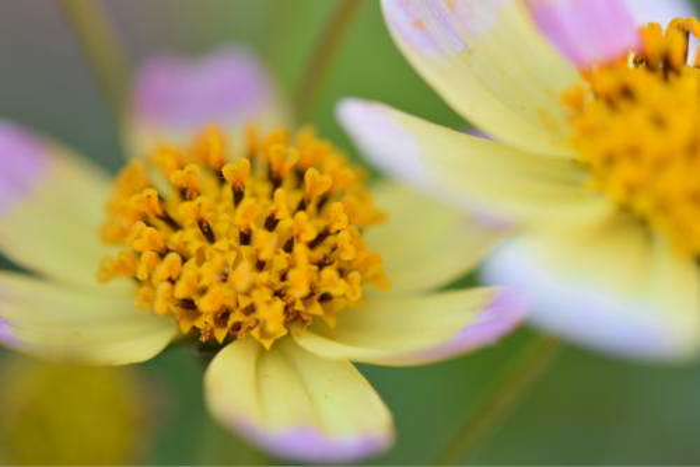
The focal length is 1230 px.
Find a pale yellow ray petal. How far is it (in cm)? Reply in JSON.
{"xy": [466, 164], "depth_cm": 6.1}
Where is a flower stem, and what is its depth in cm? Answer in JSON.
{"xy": [503, 398], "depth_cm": 6.5}
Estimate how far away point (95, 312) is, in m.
0.074
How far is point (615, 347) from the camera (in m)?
0.051
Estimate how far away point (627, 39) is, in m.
0.074
